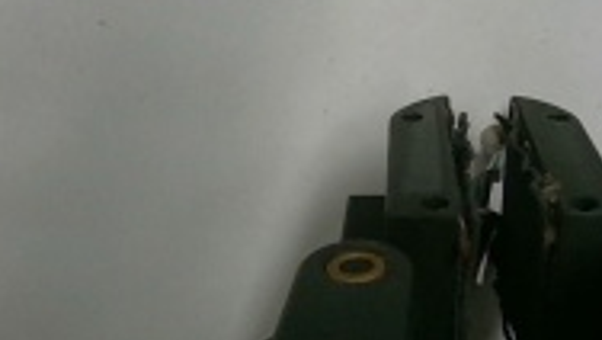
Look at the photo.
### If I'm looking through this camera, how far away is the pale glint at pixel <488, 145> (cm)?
Looks like 9.9 cm.

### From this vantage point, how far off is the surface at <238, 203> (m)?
Around 0.111 m.

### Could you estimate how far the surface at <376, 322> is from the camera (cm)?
It's 6.2 cm away.

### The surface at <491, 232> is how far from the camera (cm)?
Roughly 9.0 cm.

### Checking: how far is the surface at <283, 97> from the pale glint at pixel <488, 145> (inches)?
They're about 1.4 in apart.

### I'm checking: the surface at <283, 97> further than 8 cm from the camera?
Yes.

